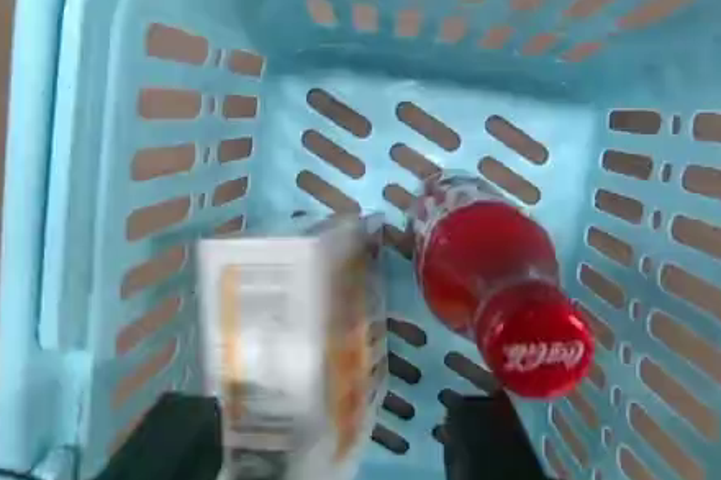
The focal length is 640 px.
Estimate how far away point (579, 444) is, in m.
0.298
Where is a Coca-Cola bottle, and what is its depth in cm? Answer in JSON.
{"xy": [487, 262], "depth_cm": 19.4}
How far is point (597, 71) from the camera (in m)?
0.280
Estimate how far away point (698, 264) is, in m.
0.220
